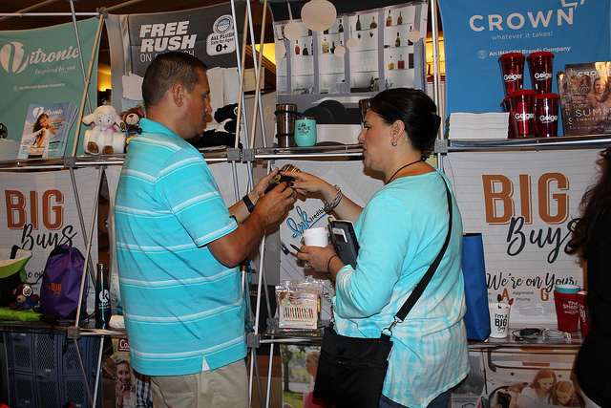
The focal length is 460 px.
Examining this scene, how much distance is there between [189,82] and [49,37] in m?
1.90

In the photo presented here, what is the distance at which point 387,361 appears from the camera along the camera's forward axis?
4.29 ft

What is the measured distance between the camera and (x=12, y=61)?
9.84ft

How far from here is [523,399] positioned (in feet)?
7.28

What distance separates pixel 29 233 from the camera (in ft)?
9.39

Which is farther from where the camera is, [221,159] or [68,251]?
[68,251]

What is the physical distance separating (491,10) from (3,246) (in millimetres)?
3149

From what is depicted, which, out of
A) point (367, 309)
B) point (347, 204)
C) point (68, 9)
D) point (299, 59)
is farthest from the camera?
point (68, 9)

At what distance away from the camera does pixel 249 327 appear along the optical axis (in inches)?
88.5

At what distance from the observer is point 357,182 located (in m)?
2.38

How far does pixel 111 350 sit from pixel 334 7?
2.35m

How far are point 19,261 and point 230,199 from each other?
55.7 inches

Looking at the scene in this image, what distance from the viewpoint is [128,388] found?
264 cm

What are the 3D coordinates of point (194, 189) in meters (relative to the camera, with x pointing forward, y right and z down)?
(1.39, -0.34, -0.04)

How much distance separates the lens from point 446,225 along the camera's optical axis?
1343 mm

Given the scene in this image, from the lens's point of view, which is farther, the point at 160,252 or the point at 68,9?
the point at 68,9

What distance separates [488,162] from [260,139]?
1.44m

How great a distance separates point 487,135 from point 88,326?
223 cm

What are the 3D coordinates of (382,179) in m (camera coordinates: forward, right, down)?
(2.36, 0.40, -0.13)

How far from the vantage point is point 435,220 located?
1.31m

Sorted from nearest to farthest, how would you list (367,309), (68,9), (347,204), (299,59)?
(367,309), (347,204), (299,59), (68,9)

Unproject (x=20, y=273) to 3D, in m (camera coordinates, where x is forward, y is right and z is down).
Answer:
(2.79, -1.74, 0.43)

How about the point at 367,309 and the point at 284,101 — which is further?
the point at 284,101
